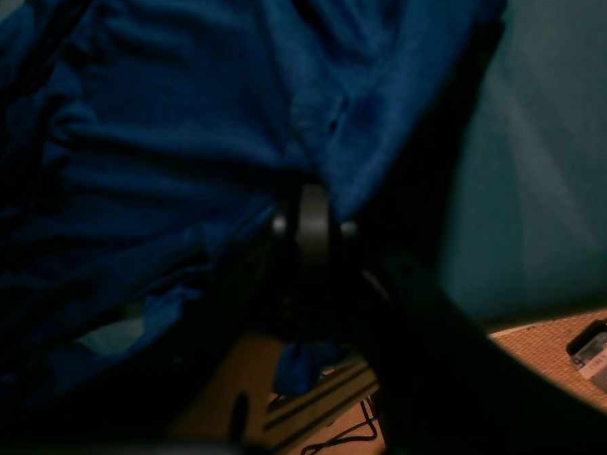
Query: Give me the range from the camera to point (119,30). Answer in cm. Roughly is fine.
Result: Point (119,30) sits 27 cm from the camera.
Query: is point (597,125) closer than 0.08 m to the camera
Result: No.
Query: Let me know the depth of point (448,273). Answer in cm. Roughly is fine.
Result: Measured from the camera, point (448,273) is 14 cm away.
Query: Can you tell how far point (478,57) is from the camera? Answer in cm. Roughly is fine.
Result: The distance between the lens and point (478,57) is 13 cm.
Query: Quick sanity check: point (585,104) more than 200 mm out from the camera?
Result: No.
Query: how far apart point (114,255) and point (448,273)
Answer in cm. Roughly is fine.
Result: The estimated distance from point (448,273) to point (114,255) is 24 cm.
